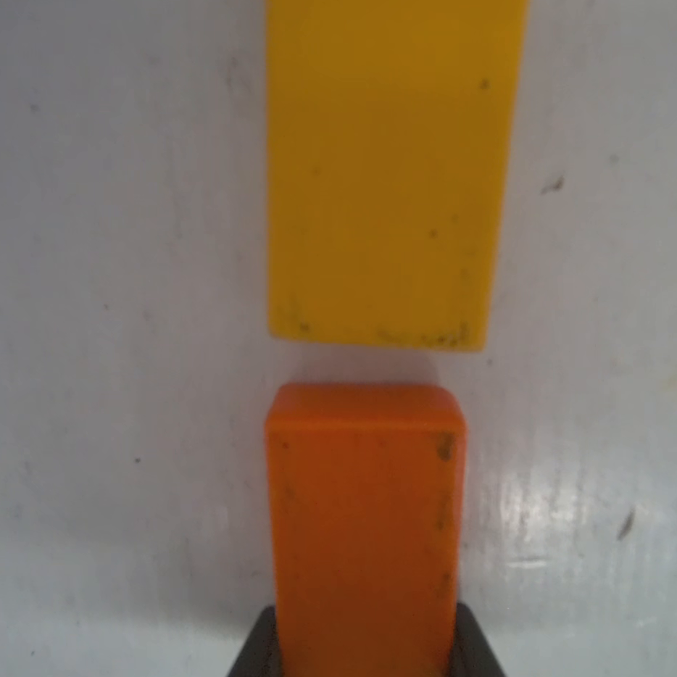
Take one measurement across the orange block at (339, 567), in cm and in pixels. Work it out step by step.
Physical size: about 2.7 cm
Opposite edges: (275, 567), (457, 567)
Size in the image = 457 - 275 = 182 px
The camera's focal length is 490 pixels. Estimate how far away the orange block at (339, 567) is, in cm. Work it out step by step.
Distance from the camera = focal length * physical size / size in the image = 490 * 2.7 / 182 = 7.3 cm
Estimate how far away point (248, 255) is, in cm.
7.4
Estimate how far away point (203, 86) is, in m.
0.067
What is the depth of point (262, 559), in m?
0.090
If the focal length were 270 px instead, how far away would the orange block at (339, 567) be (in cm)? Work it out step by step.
Distance from the camera = focal length * physical size / size in the image = 270 * 2.7 / 182 = 4.0 cm
